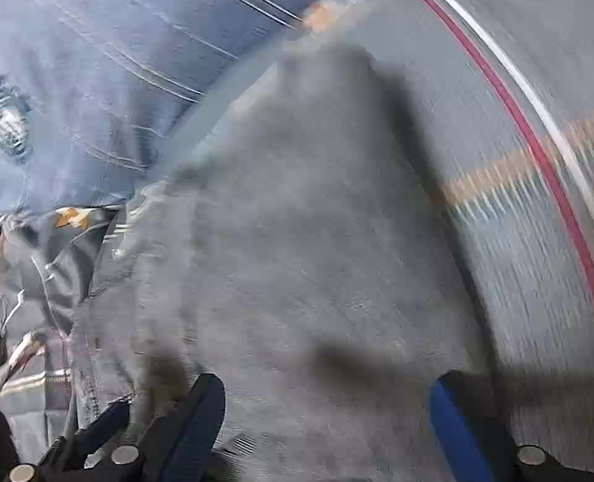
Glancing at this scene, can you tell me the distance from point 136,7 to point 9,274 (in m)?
0.524

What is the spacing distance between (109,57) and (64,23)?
0.289ft

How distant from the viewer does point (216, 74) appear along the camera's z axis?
0.462 metres

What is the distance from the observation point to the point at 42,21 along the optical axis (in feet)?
1.187

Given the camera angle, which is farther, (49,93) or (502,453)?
(49,93)

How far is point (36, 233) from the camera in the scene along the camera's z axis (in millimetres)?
582

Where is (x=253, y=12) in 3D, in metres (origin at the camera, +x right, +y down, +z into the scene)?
(-0.054, -0.275, 0.398)

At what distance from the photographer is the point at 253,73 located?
362 millimetres

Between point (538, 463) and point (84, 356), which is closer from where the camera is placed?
point (538, 463)

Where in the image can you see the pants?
[305, 264]

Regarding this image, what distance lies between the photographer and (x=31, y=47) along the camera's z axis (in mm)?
391

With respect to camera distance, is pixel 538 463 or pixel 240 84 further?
pixel 240 84

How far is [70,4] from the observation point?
35.3 cm

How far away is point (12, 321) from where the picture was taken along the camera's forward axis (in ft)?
1.659

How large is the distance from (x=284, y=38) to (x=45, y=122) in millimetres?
406

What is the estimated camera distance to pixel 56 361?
47.7 centimetres

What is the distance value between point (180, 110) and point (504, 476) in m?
0.536

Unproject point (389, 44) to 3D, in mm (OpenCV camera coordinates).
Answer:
(57, -127, 218)
